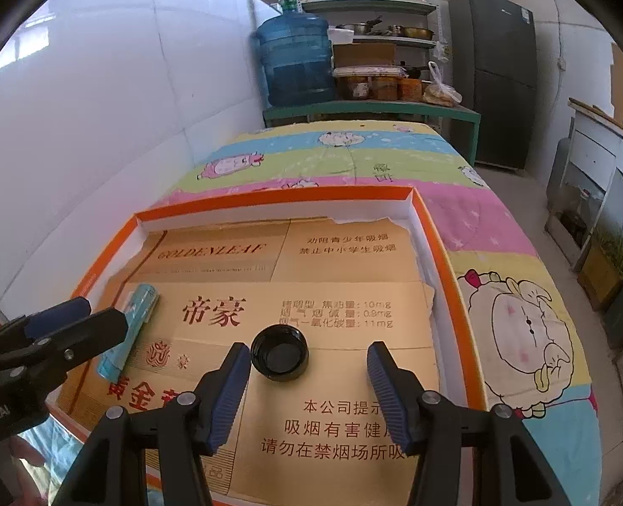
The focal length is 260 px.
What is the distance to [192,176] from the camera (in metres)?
0.409

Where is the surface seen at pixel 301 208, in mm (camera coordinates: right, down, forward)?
(-9, -41, 235)

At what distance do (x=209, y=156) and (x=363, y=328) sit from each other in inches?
20.32

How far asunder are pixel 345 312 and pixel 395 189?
0.399 feet

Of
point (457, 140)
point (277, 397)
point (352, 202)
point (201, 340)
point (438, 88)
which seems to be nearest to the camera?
point (277, 397)

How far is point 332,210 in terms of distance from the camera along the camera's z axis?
9.11 inches

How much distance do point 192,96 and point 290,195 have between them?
1.447 ft

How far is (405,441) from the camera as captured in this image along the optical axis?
59 mm

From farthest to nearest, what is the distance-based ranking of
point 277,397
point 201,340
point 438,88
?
point 438,88, point 201,340, point 277,397

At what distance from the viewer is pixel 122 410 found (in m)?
0.057

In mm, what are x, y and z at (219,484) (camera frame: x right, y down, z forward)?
(-46, 112, 82)

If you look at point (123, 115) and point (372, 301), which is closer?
point (372, 301)

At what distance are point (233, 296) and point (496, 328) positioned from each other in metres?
0.181

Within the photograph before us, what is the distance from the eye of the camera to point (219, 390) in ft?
0.258

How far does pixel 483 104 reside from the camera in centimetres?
131.4

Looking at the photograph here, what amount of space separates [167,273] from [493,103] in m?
2.111

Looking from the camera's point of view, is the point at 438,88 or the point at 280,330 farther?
the point at 438,88

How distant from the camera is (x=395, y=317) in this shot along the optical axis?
0.478 ft

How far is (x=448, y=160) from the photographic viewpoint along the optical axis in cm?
35.0

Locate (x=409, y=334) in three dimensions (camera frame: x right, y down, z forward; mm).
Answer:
(57, 46, 136)

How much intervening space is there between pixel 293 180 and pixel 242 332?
0.734ft

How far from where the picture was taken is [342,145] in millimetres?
422

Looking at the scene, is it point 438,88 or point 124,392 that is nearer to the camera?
point 124,392
